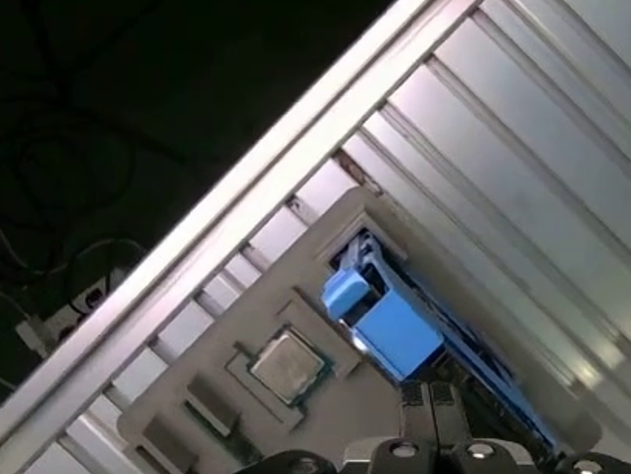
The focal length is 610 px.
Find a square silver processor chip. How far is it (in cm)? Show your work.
Pixel: (288, 366)
Endpoints: (266, 346), (310, 387)
Size in the image = √((310 - 266)² + (387 - 346)²) = 60 px
Real size ≈ 3.5 cm
Distance = focal length · real size / size in the image = 610 · 3.5 / 60 = 35.6 cm
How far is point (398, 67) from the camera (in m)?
0.371
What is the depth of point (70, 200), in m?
1.190
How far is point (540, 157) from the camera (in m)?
0.375
